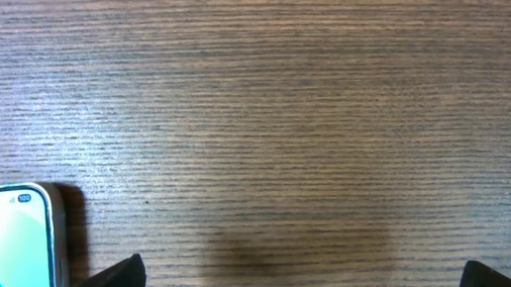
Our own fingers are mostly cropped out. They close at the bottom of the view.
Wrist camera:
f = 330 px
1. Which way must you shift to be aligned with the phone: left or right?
For the phone, it's left.
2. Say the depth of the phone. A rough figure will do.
11 centimetres, roughly.
